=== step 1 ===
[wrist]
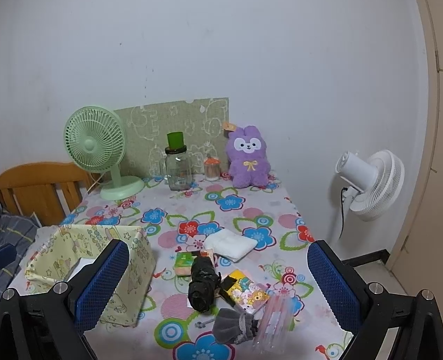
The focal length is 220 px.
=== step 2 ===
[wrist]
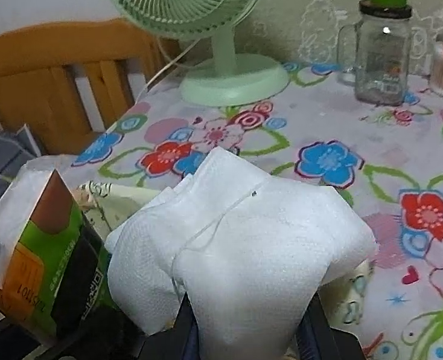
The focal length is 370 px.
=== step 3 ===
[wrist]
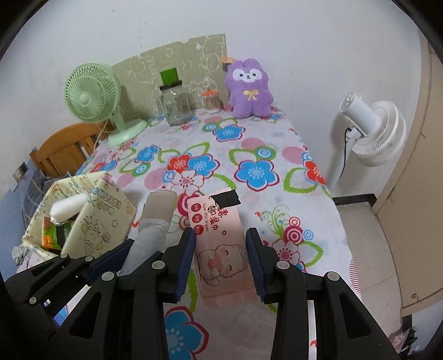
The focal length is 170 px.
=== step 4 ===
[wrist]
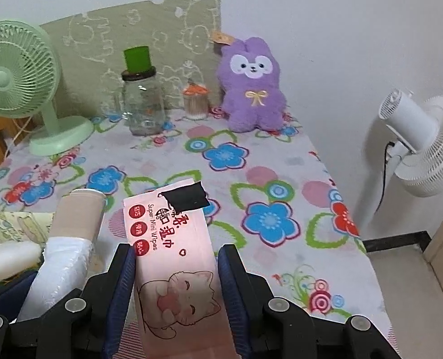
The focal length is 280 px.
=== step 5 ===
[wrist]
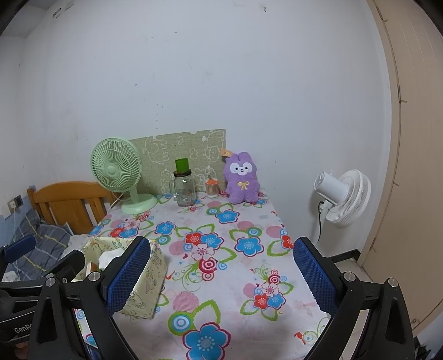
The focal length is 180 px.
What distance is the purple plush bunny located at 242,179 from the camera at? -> About 698 millimetres.
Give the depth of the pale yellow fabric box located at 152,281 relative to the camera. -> About 295 millimetres.
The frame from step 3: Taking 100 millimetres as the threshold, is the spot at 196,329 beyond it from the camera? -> Yes.
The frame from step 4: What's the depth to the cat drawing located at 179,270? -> About 114 millimetres.
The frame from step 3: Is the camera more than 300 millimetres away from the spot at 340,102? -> Yes.
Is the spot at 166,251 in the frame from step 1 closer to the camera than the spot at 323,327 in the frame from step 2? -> No.
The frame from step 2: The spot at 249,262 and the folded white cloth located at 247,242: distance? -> About 7 millimetres.
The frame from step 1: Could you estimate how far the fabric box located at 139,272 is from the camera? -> About 307 millimetres.
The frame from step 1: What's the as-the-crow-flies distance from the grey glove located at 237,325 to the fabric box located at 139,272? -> About 174 millimetres.
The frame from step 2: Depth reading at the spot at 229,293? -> About 104 millimetres.
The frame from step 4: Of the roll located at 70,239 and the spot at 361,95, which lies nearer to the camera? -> The roll located at 70,239.
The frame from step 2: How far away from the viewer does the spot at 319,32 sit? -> About 583 millimetres.
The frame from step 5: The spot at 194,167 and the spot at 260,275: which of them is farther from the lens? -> The spot at 194,167.
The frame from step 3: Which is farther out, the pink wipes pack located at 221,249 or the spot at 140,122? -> The spot at 140,122.
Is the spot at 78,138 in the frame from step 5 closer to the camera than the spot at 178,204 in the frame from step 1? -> No.
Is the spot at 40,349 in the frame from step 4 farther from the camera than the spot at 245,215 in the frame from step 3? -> No.
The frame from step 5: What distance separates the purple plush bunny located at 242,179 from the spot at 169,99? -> About 463 millimetres.
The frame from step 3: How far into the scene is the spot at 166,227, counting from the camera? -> About 137 millimetres.
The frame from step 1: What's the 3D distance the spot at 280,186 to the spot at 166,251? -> About 423 millimetres.
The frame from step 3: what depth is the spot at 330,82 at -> About 461 millimetres.
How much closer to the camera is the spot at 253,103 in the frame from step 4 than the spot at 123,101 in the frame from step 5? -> 138 millimetres.
